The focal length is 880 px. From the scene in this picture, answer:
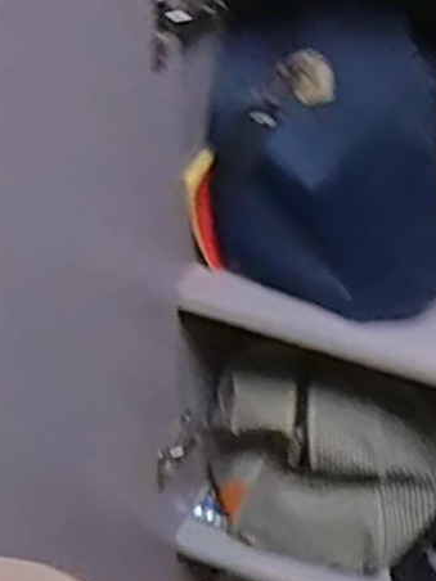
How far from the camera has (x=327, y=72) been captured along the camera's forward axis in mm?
789

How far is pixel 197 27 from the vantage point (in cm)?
75.9

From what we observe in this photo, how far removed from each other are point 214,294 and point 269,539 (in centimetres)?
37.5

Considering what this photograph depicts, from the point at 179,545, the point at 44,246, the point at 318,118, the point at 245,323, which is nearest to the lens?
the point at 44,246

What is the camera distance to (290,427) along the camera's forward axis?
1.005 meters

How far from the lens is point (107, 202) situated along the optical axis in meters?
0.726

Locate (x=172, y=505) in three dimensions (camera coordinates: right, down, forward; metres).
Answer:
(-0.059, 0.285, 1.152)

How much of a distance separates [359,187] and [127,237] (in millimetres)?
240

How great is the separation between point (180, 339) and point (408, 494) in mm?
340

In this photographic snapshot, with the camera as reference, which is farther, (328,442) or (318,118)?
(328,442)

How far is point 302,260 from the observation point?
3.062 feet

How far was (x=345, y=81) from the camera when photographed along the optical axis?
78.9cm

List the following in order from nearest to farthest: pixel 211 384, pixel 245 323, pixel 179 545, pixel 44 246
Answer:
pixel 44 246 < pixel 245 323 < pixel 211 384 < pixel 179 545

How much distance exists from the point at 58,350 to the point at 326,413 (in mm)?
311

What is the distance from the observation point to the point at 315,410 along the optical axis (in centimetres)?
98.5

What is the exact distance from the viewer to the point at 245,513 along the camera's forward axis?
110.9 centimetres

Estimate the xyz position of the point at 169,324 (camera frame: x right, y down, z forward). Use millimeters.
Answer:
(-51, 36, 916)

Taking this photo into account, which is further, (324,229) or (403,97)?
(324,229)

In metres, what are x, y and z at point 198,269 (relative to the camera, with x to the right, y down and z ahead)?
(-0.020, -0.021, 0.906)

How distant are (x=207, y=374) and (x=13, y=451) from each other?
0.236 metres

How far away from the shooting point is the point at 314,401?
99.2cm

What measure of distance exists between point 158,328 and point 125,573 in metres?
0.424

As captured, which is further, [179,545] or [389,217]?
[179,545]
